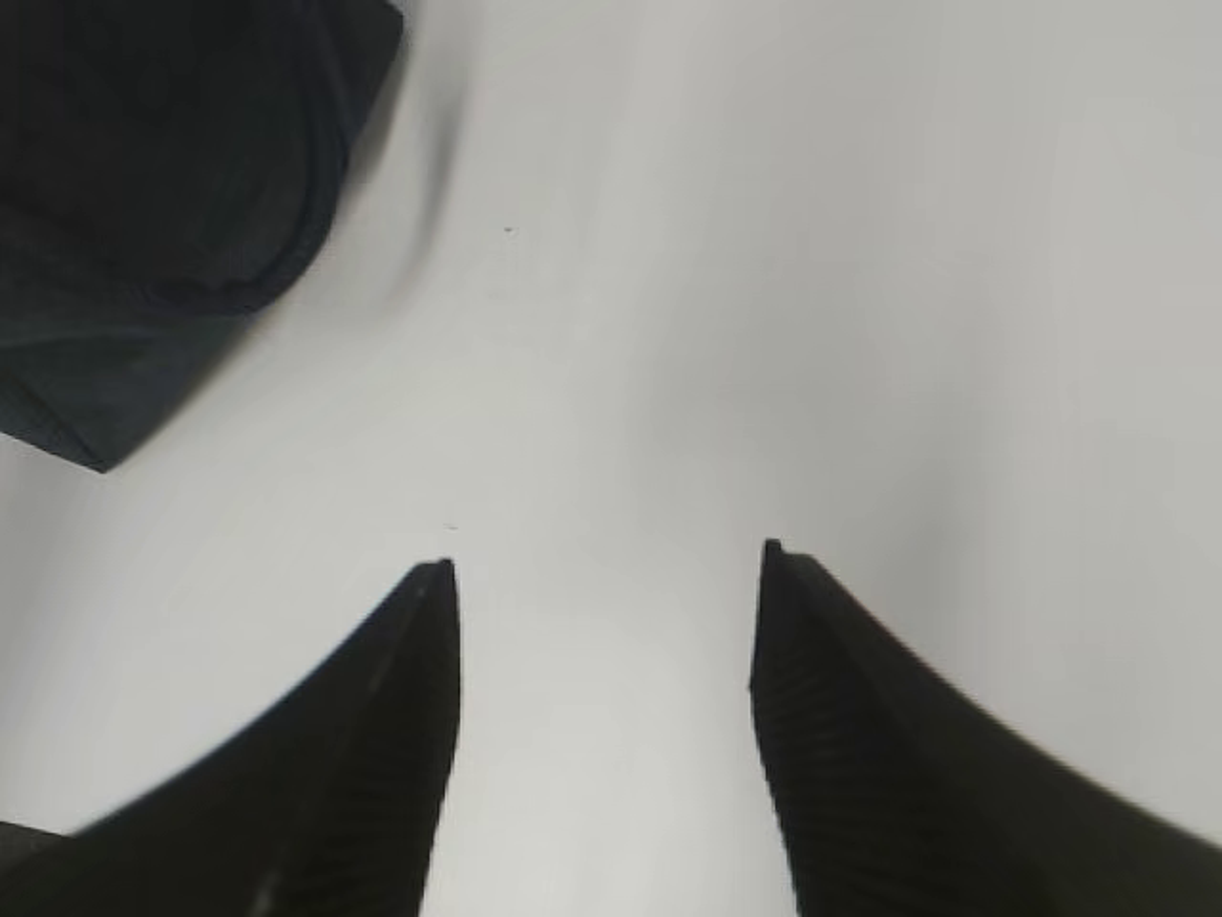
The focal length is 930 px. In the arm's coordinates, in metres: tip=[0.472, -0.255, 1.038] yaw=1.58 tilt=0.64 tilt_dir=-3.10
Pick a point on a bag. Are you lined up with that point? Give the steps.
Bag: pixel (180, 132)
Going straight down, the gripper lands at: (615, 621)
Error right in the image ≈ -0.131 m
Error up in the image ≈ 0.149 m
Image right, in the arm's axes = (cos(yaw), sin(yaw)) = (cos(1.58), sin(1.58)) = (-0.009, 1.000)
Image up, in the arm's axes = (-sin(yaw), cos(yaw)) = (-1.000, -0.009)
Move = error right × image right + error up × image up = -0.131 × (-0.009, 1.000) + 0.149 × (-1.000, -0.009) = (-0.148, -0.132) m
Target = tip + move = (0.472, -0.255) + (-0.148, -0.132) = (0.324, -0.387) m
Distance to move = √((-0.148)² + (-0.132)²) = 0.198 m
Lined up (within 0.02 m)? 0.198 ≥ 0.02, so no
